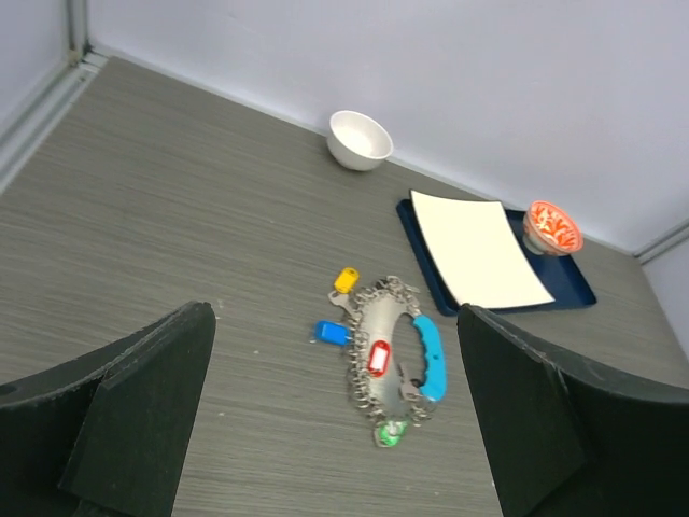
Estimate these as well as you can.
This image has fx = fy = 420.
<question>Compared with point column 254, row 451, is point column 560, row 116 farther from the camera?
Options: No | Yes</question>
<answer>Yes</answer>
<question>What distance is there between point column 206, row 470 and point column 530, row 25?
Options: 27.3 inches | 15.4 inches | 48.6 inches</question>
<answer>27.3 inches</answer>
<question>Could you figure out which of point column 206, row 470 and point column 530, row 25 is farther away?
Options: point column 530, row 25 | point column 206, row 470</question>
<answer>point column 530, row 25</answer>
<question>So is point column 430, row 40 further from the camera than 50 inches, would you say?
Options: No | Yes</question>
<answer>No</answer>
